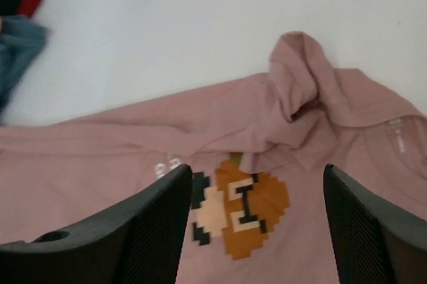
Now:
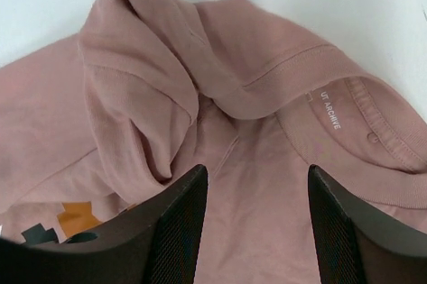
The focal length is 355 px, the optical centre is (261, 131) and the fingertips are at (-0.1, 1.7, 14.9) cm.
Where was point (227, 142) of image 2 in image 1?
[330, 144]
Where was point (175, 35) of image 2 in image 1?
[319, 66]
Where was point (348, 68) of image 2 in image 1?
[414, 111]
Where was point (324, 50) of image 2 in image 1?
[401, 101]
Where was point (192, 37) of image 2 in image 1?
[328, 70]
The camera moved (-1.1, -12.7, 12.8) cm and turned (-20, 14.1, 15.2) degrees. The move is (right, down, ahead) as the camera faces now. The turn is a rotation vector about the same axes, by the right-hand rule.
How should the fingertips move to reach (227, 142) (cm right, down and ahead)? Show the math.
In image 1: (330, 144)
Lens distortion: small
Without the rotation = (330, 144) rotated by (20, -14.1, -15.2) degrees = (227, 10)
Parallax in y = 10 - 142 = -132 px
Pixels from centre = 10 - 131 = -121 px
Depth = (focal length × move down - pixels from centre × move ahead) / parallax = (355 × (-12.7) - (-121) × 12.8) / (-132) = (-4508.5 - (-1548.8)) / (-132) = -2959.7 / (-132) = 22.4 cm
Right of the camera = (x - centre x) × depth / focal length = (227 - 261) × 22.4 / 355 = -2.1 cm
Down from the camera = (y - centre y) × depth / focal length = (142 - 131) × 22.4 / 355 = 0.7 cm
From the fingertips = (right, down, depth) - fingertips = (-2.1, 0.7, 22.4) - (-0.1, 1.7, 14.9) = (-2.0, -1.0, 7.5) cm
Is that point where the fingertips would close? no
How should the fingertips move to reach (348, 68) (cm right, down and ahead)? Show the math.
In image 1: (414, 111)
Lens distortion: small
Without the rotation = (414, 111) rotated by (20, -14.1, -15.2) degrees = (301, -45)
Parallax in y = -45 - 68 = -113 px
Pixels from centre = -45 - 131 = -176 px
Depth = (focal length × move down - pixels from centre × move ahead) / parallax = (355 × (-12.7) - (-176) × 12.8) / (-113) = (-4508.5 - (-2252.8)) / (-113) = -2255.7 / (-113) = 20.0 cm
Right of the camera = (x - centre x) × depth / focal length = (348 - 261) × 20.0 / 355 = 4.9 cm
Down from the camera = (y - centre y) × depth / focal length = (68 - 131) × 20.0 / 355 = -3.5 cm
From the fingertips = (right, down, depth) - fingertips = (4.9, -3.5, 20.0) - (-0.1, 1.7, 14.9) = (5.0, -5.2, 5.1) cm
Is that point where the fingertips would close? no
